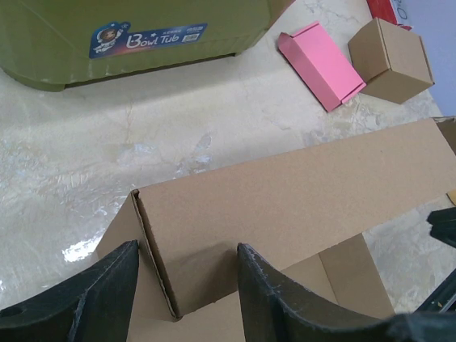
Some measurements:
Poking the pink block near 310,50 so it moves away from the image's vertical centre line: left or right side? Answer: left
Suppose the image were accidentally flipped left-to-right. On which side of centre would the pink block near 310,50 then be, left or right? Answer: left
